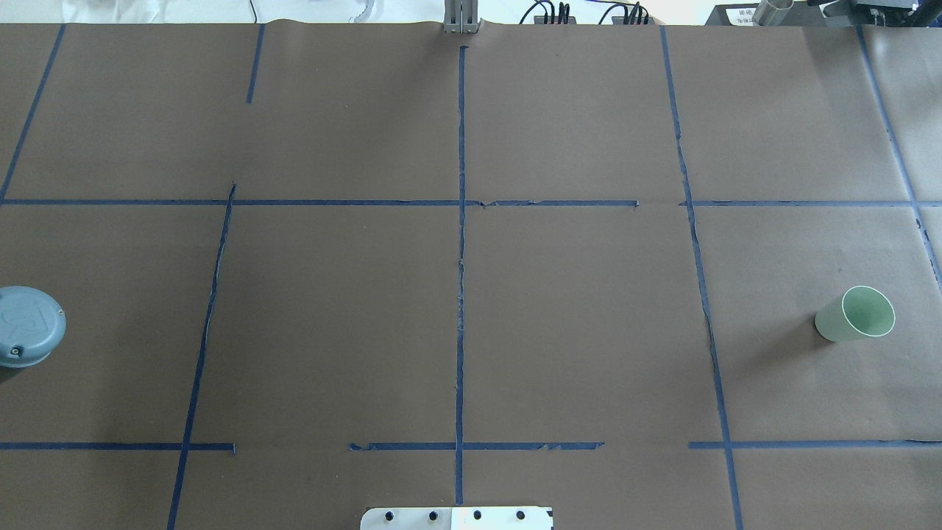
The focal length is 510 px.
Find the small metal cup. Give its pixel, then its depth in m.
(769, 12), 1.076 m
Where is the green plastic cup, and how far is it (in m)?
(861, 311), 0.796 m
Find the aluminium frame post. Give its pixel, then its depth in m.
(460, 16), 0.990 m
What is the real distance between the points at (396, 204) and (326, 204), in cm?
12.1
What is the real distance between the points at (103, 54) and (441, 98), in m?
0.673
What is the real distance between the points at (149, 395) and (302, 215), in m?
0.360
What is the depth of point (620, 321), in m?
0.824
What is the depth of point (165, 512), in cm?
71.7
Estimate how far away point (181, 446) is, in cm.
75.1
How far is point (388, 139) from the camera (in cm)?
94.2
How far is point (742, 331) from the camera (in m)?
0.821
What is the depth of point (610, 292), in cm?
84.6
